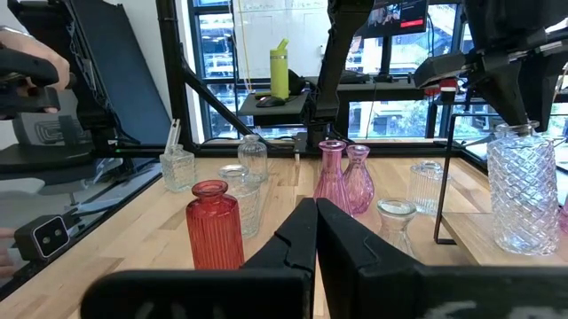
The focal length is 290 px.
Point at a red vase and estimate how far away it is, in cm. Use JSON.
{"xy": [211, 212], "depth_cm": 27.3}
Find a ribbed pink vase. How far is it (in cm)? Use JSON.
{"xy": [330, 190], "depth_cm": 38.4}
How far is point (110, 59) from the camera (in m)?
2.720
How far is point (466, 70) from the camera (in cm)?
29.6
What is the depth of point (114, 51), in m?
2.788
